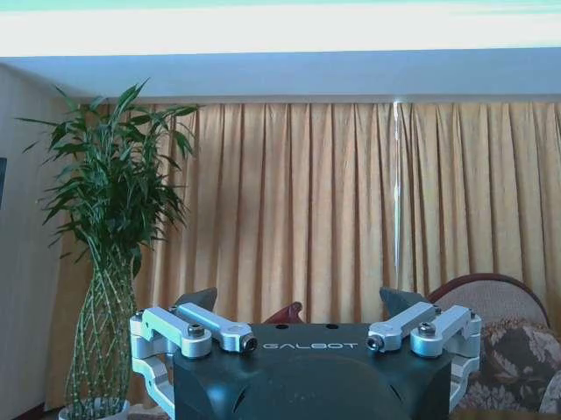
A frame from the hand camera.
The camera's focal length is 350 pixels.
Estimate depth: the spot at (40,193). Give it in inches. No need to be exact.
94 in
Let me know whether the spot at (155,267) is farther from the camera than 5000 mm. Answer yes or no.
no
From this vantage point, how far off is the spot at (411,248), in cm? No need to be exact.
246 cm
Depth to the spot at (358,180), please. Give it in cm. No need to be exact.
256 cm
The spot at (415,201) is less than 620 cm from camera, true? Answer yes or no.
yes
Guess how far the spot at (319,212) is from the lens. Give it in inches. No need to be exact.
100 in
